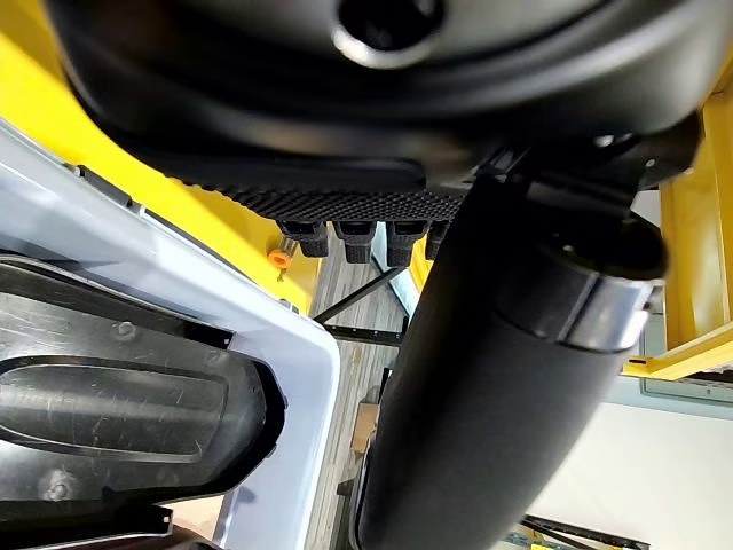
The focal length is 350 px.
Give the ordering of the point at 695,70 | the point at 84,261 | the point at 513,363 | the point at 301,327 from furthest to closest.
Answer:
the point at 301,327 > the point at 84,261 > the point at 513,363 > the point at 695,70

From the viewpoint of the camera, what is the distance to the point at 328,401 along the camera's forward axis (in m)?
0.432

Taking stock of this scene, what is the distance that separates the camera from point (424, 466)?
8.1 cm

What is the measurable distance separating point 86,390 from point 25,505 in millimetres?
75

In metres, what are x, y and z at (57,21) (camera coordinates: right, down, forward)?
(-0.042, -0.035, 0.043)

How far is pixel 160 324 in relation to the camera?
268mm

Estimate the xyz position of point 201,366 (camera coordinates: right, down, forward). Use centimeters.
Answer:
(-16.4, 7.0, 31.2)

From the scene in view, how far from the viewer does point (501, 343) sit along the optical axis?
66 mm

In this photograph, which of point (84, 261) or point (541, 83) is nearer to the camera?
point (541, 83)

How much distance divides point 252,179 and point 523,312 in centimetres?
5.5

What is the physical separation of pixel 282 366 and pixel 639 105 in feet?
1.414

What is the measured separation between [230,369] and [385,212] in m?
0.320

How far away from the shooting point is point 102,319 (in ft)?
0.764

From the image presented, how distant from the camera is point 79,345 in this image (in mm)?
223

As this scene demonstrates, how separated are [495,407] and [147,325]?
0.886ft

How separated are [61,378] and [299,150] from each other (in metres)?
0.259

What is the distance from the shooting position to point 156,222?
0.673 feet

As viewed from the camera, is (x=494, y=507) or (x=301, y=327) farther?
(x=301, y=327)

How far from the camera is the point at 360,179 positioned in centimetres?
6.1

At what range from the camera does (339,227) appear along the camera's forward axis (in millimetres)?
114

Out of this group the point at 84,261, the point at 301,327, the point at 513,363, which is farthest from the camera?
the point at 301,327

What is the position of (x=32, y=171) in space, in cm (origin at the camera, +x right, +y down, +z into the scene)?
(-14.5, -4.9, 14.2)
